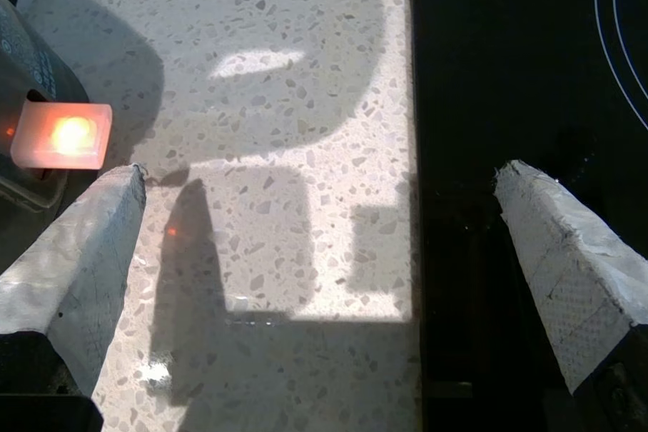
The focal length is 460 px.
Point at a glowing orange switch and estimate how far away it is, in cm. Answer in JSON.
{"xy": [60, 141], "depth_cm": 11.7}
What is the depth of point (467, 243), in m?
0.14
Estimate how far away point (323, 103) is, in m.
0.17
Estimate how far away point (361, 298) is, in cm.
14.0
